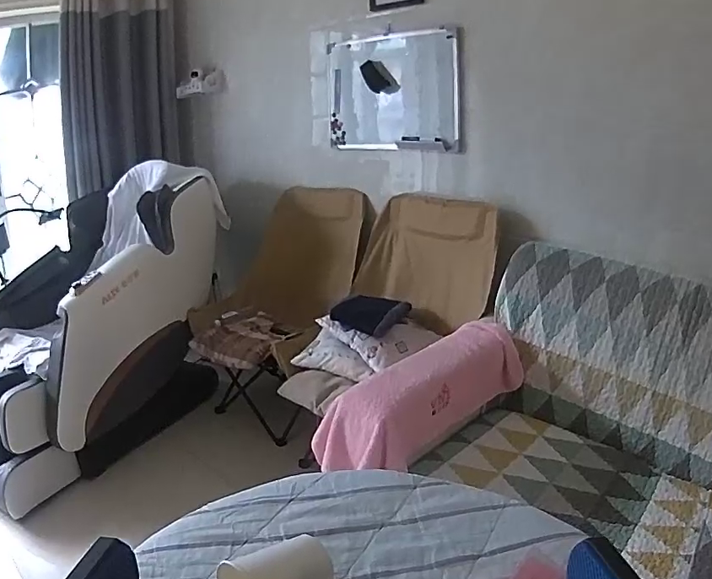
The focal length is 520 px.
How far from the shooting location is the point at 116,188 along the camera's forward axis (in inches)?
85.24

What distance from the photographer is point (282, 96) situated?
2210 mm

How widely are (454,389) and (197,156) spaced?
2.132 meters

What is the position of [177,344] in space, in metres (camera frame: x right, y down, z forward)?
(-0.719, 0.206, 2.008)

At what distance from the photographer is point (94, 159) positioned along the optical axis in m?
2.356

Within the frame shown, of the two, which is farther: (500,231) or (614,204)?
(500,231)

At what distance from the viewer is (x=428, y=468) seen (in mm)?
1125

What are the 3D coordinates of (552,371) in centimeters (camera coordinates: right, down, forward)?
(53.9, 20.9, 133.9)

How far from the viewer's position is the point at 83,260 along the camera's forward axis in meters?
2.147

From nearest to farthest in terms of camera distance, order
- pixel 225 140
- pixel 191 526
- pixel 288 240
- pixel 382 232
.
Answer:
1. pixel 191 526
2. pixel 382 232
3. pixel 288 240
4. pixel 225 140

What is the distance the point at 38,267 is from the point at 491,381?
1.851 metres

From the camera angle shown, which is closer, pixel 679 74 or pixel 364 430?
pixel 364 430

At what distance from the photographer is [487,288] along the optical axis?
1.578m

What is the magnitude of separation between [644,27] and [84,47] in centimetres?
239.4

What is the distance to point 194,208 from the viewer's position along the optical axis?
81.50 inches

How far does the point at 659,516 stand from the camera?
0.938 m

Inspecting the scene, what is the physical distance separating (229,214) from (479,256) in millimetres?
1499

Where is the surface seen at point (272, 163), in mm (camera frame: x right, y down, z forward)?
(-378, -595, 2356)

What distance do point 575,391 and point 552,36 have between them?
3.471ft

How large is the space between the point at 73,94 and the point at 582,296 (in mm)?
2401

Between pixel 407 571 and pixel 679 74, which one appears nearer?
pixel 407 571

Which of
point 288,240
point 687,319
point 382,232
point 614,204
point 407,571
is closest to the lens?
point 407,571

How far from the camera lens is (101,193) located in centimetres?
219.7
